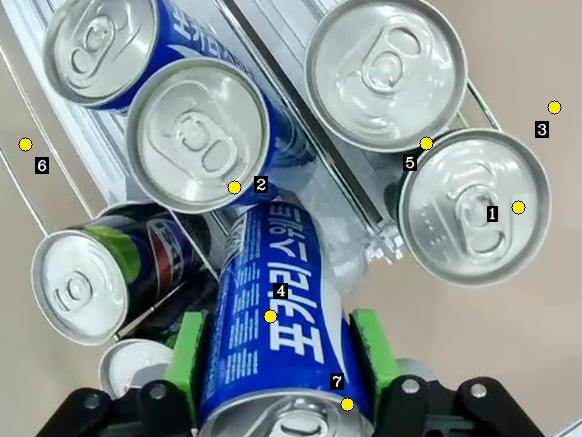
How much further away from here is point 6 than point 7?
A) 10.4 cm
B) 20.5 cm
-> B
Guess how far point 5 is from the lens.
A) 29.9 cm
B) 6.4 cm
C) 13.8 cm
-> C
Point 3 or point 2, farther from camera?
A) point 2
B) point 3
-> B
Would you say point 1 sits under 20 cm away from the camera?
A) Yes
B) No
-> A
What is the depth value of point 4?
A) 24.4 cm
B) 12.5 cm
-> B
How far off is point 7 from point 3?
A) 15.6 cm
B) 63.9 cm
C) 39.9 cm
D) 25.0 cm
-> D
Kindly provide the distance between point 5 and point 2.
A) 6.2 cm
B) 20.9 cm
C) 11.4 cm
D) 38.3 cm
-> A
